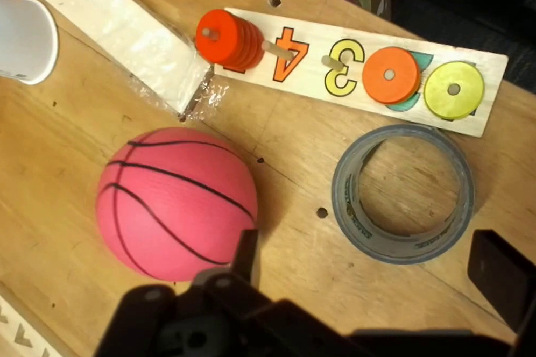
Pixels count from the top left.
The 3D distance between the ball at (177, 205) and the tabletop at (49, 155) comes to 11.0 inches.
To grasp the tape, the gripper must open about 3.5 inches.
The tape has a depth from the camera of 11.4 inches.
